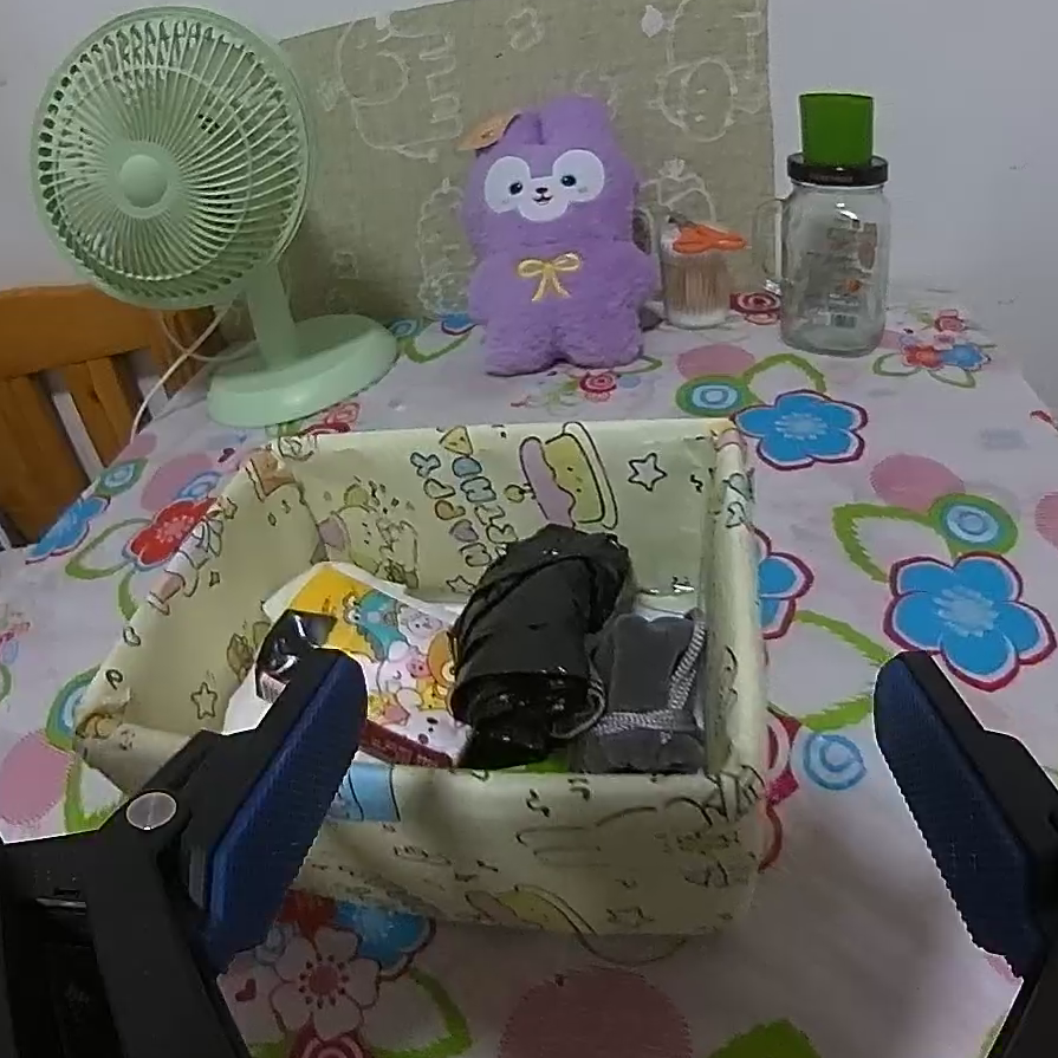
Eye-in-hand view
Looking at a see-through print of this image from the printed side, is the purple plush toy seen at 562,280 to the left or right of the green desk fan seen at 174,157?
right
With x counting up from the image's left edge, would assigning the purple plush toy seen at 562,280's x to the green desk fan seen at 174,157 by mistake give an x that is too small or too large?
too large
